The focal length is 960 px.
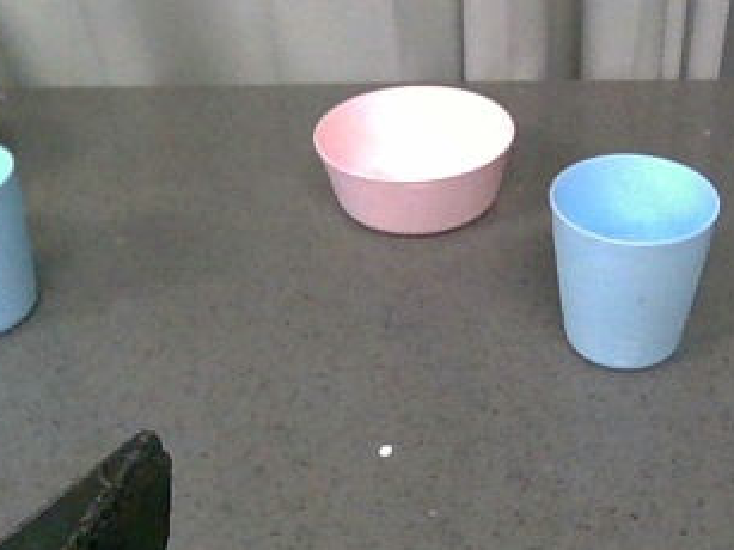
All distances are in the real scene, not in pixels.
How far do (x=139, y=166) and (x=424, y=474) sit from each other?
34.1cm

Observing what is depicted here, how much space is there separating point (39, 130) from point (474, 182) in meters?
0.341

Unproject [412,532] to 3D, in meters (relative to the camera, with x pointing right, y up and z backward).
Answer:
(0.019, -0.102, -0.385)

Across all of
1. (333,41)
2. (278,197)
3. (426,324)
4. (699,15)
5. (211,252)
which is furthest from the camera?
(333,41)

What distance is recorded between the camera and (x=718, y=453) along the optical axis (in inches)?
15.80

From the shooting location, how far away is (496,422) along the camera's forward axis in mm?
430

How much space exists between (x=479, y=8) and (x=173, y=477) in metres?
0.428

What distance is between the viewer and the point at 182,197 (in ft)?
2.020

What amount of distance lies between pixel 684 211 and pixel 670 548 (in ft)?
0.534

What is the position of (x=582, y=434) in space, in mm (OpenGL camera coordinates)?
(96, -71, -420)

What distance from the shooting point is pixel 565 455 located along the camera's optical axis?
16.14 inches

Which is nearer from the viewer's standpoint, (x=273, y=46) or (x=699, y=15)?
(x=699, y=15)

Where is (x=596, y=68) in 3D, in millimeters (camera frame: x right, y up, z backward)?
(179, 162, -725)

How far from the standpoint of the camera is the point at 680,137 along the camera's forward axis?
640 mm

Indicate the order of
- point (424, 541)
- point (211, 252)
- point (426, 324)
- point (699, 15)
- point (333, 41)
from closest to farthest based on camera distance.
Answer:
point (424, 541)
point (426, 324)
point (211, 252)
point (699, 15)
point (333, 41)

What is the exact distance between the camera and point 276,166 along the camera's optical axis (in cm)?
64.4

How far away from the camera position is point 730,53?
2.350ft

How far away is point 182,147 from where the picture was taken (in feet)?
2.214

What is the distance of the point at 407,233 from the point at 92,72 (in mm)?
349

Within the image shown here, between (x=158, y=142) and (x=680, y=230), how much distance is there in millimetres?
381

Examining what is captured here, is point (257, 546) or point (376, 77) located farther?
point (376, 77)

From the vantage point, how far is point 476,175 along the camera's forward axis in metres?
0.541

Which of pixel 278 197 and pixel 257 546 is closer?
pixel 257 546
